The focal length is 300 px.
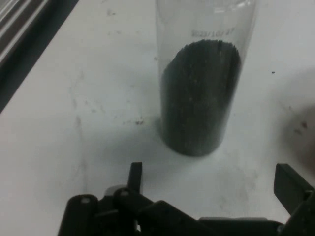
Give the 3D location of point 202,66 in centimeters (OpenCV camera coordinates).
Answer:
(3.1, -3.5, 20.7)

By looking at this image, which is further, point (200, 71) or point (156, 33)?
point (156, 33)

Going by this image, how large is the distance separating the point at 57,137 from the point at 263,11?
0.324 metres

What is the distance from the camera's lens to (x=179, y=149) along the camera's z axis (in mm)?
292

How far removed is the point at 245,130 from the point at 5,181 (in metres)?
0.241

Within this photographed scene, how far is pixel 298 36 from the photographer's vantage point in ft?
1.269

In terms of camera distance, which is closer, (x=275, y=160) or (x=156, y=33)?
(x=275, y=160)

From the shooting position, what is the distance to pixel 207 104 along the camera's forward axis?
23.6 centimetres

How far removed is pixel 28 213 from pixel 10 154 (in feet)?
0.230

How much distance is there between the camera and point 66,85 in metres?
0.358

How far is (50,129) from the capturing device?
0.320 metres

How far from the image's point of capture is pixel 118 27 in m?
0.418

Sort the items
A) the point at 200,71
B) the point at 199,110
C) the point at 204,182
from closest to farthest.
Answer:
1. the point at 200,71
2. the point at 199,110
3. the point at 204,182

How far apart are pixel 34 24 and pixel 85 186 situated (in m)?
0.427

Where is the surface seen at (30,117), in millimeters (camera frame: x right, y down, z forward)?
(-140, 0, 331)

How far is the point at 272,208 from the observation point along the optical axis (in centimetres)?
25.8

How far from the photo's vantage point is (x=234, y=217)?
0.255 m
